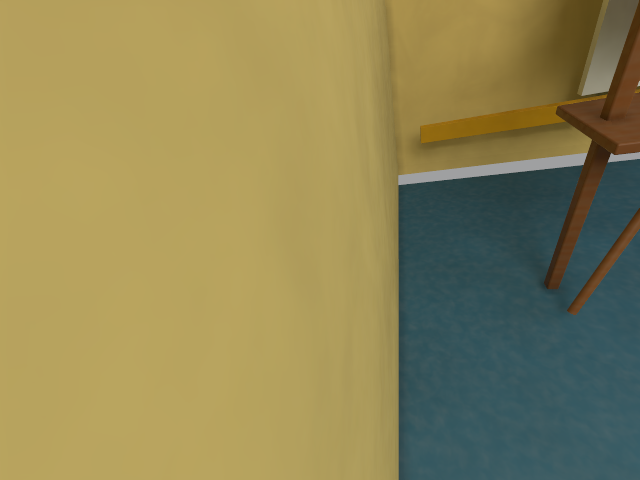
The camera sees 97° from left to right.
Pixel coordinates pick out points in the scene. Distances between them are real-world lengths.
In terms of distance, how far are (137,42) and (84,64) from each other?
25mm

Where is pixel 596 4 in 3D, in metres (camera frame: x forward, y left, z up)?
(1.771, -1.743, 1.484)

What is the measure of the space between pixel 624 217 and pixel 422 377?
5.284ft

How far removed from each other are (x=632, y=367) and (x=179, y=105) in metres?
1.683

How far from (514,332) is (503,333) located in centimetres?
4.7

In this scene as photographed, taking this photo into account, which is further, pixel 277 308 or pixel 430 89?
pixel 430 89

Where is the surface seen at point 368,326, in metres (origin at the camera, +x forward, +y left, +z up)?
(0.539, -0.093, -0.166)

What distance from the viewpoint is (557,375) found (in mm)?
1122

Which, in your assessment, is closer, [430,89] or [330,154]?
[330,154]

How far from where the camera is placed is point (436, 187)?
95.22 inches

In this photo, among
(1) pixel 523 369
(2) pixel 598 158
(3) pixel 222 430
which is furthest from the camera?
(1) pixel 523 369

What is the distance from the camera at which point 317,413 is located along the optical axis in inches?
9.78

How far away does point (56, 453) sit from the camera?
2.76 inches

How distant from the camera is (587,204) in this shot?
1.117 metres

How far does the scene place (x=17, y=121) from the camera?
0.066 meters

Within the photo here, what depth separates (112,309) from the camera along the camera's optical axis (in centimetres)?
8.5

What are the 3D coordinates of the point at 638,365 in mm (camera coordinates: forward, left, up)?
(1084, -1229, -484)

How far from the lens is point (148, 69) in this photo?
101 millimetres

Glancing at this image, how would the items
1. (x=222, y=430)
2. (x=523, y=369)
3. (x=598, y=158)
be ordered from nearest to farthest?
(x=222, y=430)
(x=598, y=158)
(x=523, y=369)

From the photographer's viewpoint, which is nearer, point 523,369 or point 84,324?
point 84,324

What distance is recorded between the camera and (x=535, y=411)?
41.26 inches

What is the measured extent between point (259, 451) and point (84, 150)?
0.167 meters

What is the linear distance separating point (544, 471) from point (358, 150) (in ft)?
3.944
